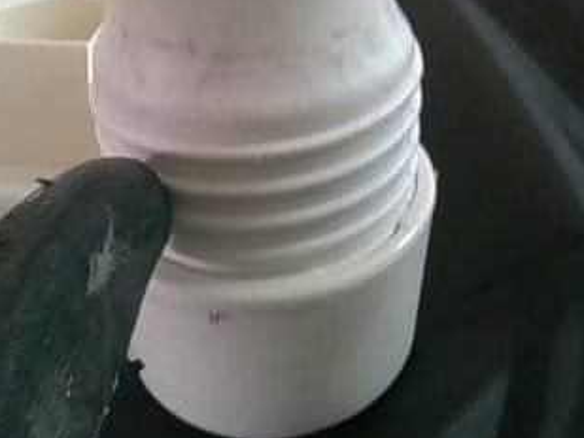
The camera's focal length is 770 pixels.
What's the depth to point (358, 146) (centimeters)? 10.1 centimeters
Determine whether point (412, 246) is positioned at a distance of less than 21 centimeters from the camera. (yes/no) yes
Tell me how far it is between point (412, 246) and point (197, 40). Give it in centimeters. 4.7 centimeters
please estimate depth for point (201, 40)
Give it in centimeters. 9.6 centimeters
